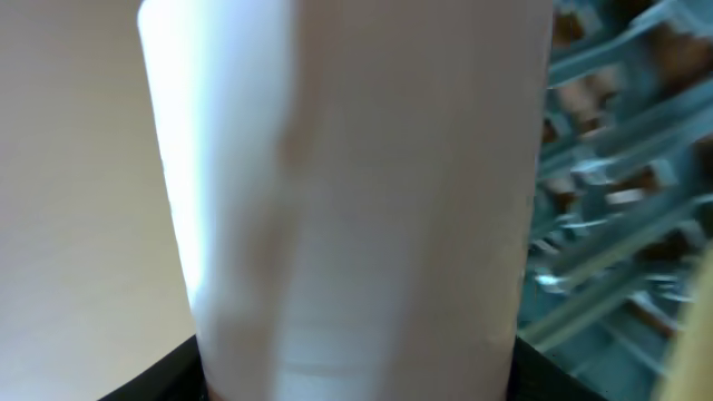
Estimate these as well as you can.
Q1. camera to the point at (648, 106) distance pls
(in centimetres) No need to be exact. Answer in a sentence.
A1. The point at (648, 106) sits 16cm from the camera.

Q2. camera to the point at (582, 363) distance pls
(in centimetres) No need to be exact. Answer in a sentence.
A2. The point at (582, 363) sits 22cm from the camera.

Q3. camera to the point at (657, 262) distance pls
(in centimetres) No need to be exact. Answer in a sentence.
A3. The point at (657, 262) sits 18cm from the camera.

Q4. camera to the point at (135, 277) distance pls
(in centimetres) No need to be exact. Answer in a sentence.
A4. The point at (135, 277) sits 60cm from the camera.

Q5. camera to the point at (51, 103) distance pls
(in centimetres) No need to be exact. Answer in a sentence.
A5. The point at (51, 103) sits 42cm from the camera.

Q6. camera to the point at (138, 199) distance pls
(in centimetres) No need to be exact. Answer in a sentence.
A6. The point at (138, 199) sits 53cm from the camera.

